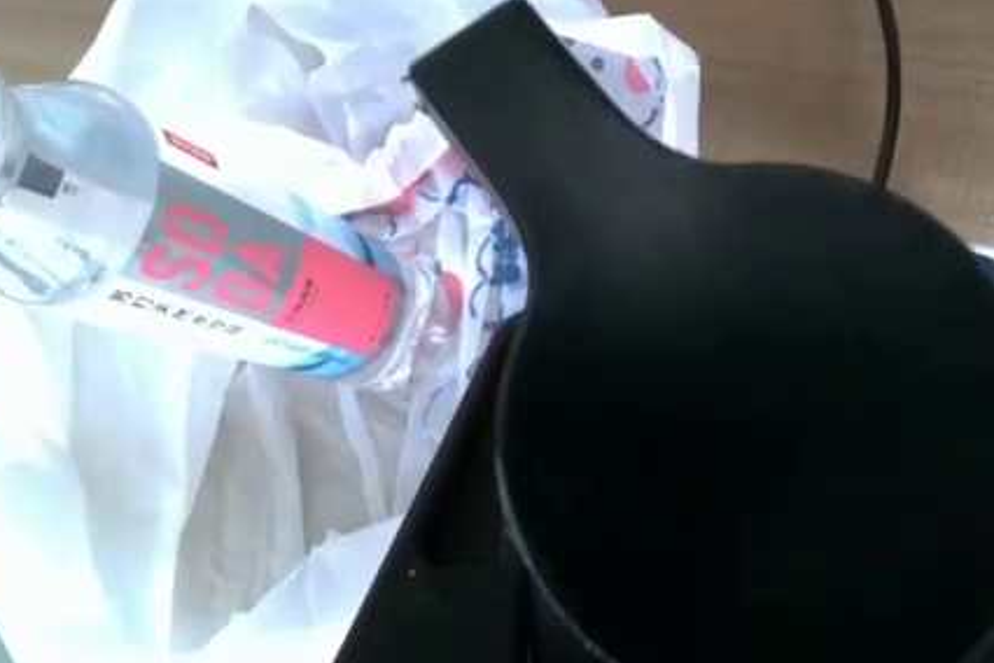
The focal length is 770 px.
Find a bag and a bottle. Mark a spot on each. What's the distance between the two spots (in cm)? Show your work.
Bag: at (190, 482), depth ≈ 33.9 cm
Bottle: at (96, 218), depth ≈ 17.7 cm
Gap in the image plane ≈ 10.8 cm
Depth gap = 33.9 − 17.7 = 16.2 cm
Straight-line distance = √(gap in the image plane² + depth gap²) = √(10.8² + 16.2²) = 19.5 cm
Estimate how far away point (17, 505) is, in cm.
30.3
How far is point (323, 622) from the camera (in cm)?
29.5
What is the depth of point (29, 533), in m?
0.301
